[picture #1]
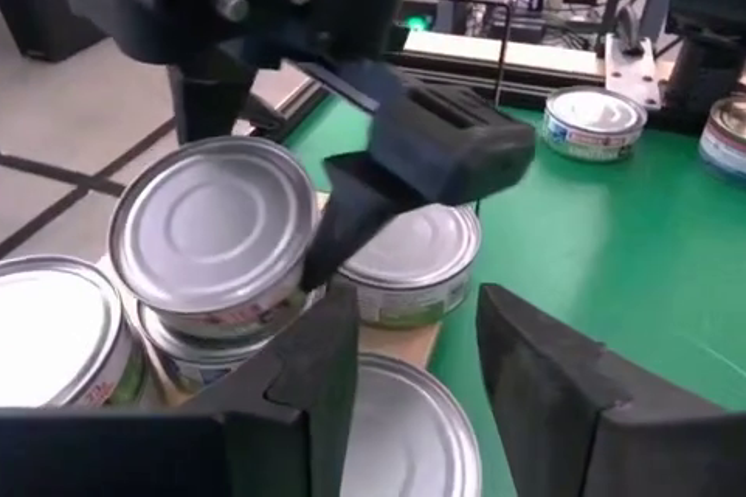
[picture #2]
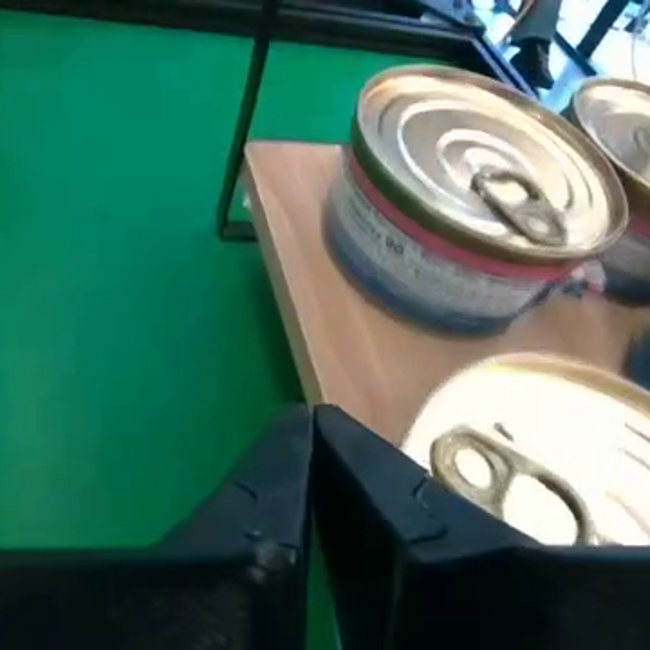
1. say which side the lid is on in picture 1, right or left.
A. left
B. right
A. left
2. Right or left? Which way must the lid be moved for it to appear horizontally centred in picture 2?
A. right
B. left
B. left
